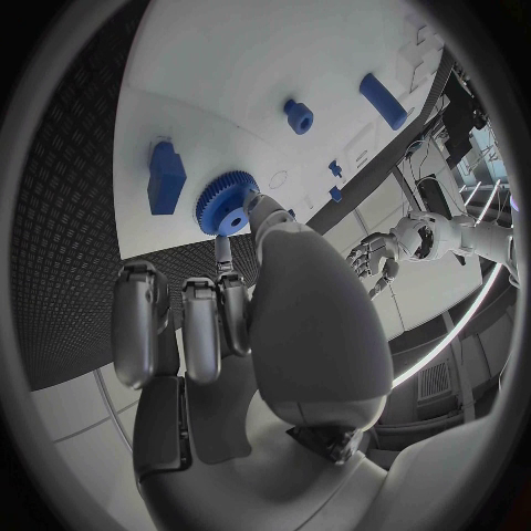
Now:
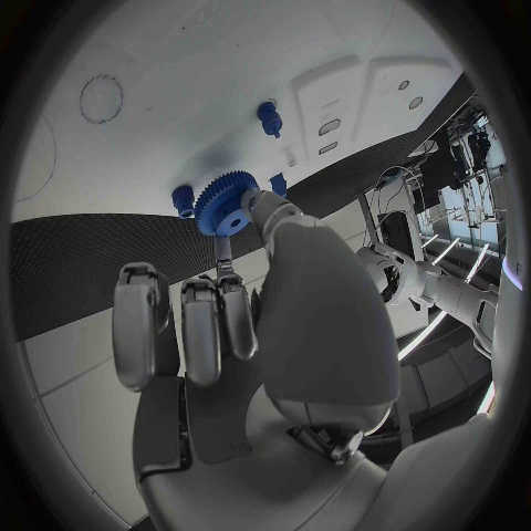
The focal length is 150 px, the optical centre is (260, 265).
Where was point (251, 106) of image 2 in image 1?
[326, 163]
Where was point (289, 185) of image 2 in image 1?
[339, 188]
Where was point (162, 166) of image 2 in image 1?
[284, 200]
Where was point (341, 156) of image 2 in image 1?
[370, 159]
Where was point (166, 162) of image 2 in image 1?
[287, 197]
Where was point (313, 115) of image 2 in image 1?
[352, 152]
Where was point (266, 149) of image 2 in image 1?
[329, 177]
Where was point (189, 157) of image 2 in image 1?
[297, 193]
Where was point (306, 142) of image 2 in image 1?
[349, 164]
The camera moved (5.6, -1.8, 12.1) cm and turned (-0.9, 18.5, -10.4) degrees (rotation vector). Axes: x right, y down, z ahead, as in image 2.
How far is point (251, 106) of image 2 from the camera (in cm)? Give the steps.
Match in image 1: (326, 163)
Lens distortion: too large to triangulate
Estimated depth: about 8.0 cm
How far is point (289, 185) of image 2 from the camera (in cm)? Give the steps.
Match in image 1: (339, 188)
Lens distortion: too large to triangulate
Estimated depth: about 23.8 cm
